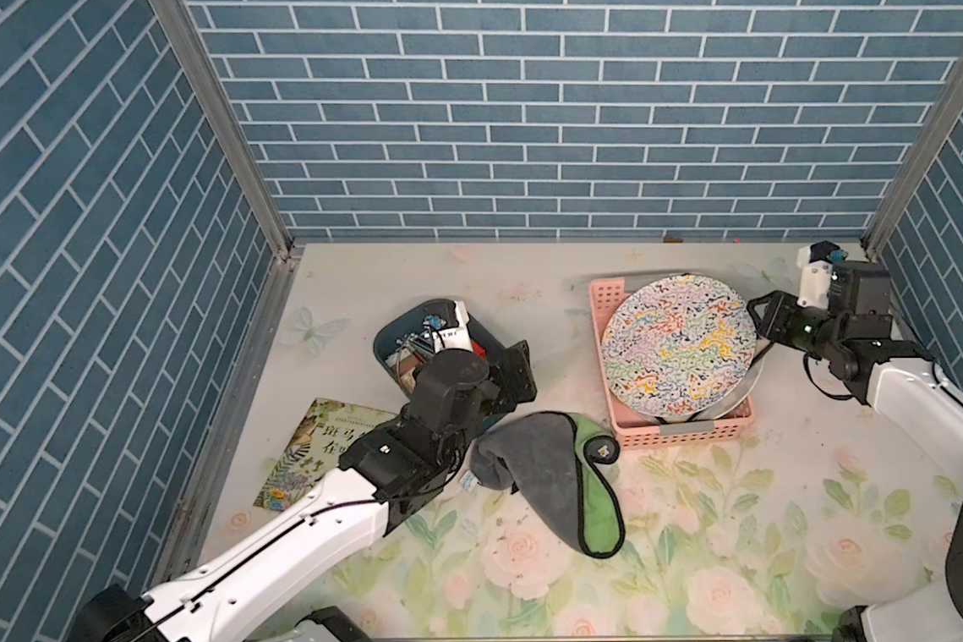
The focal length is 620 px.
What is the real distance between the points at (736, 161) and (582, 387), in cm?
49.5
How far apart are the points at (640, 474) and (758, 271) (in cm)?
48.7
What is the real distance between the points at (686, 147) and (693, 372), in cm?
40.6
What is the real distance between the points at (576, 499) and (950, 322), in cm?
70.0
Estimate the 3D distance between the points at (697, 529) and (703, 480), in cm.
7.6
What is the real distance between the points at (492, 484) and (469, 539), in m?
0.080
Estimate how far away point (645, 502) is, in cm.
90.2
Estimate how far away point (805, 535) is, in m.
0.876
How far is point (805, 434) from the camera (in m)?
0.980
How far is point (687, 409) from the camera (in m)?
0.922
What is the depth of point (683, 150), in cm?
110.9
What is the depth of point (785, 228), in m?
1.259
